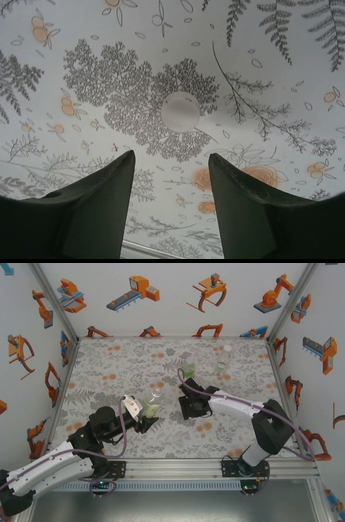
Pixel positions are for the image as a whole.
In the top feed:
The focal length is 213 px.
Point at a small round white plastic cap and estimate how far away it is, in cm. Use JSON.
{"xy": [180, 111], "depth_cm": 16.8}
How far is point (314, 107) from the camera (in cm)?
15.4
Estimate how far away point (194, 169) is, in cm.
19.6
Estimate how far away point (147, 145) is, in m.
0.189
